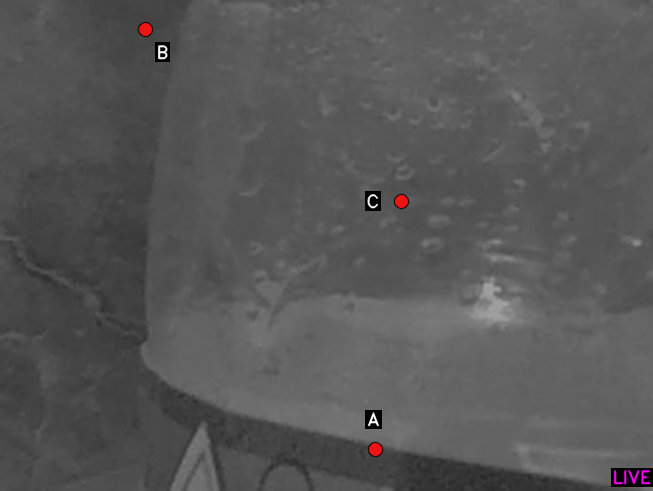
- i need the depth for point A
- 5.5 centimetres
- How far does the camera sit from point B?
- 13.4 centimetres
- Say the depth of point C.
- 6.4 centimetres
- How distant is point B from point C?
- 8.0 centimetres
